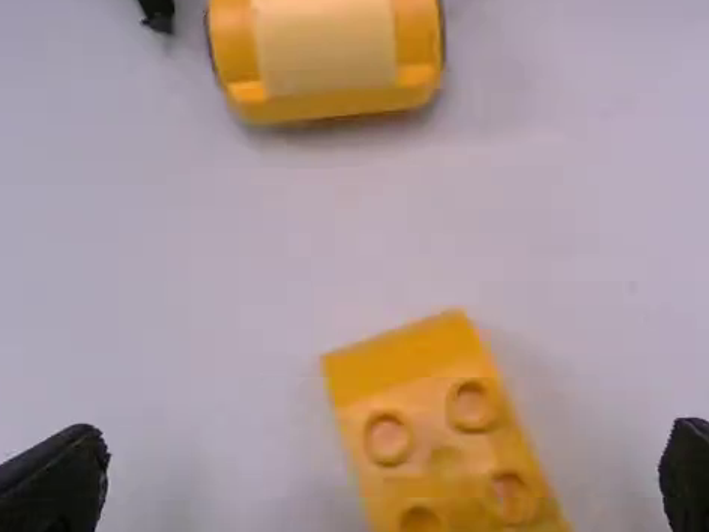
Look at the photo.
In camera coordinates, the studded block seen at <451, 475> has a depth of 10.2cm.
In camera coordinates, point <555, 126> has a depth of 15.6cm.
In camera coordinates, point <326, 350> has a depth of 13.6cm.
In camera coordinates, point <583, 8> has a depth of 17.2cm.
In camera coordinates, point <185, 323> has a depth of 14.2cm.
In camera coordinates, point <642, 221> has a depth of 14.2cm.
The camera is separated from point <377, 205> by 15.1cm.
